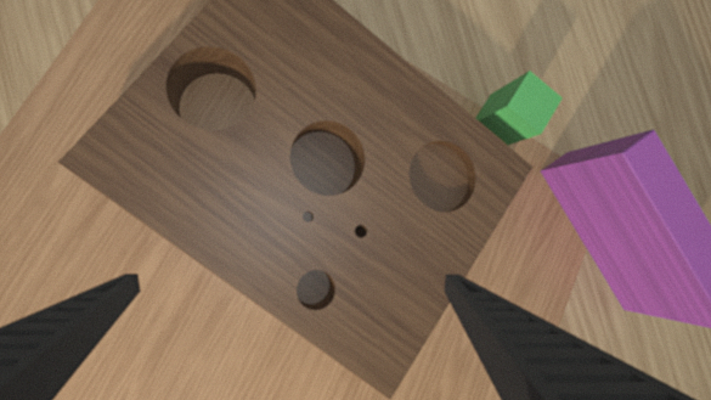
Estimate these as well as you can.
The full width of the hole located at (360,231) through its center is 0.8 centimeters.
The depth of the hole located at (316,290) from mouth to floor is 1.9 centimeters.
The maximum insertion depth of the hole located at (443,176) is 0.9 centimeters.
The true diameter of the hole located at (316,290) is 2.2 centimeters.
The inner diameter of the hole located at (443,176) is 4.4 centimeters.
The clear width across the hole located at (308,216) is 0.6 centimeters.
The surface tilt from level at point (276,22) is 0 deg.
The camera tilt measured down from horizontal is 74 deg.
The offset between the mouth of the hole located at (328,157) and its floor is 2.4 centimeters.
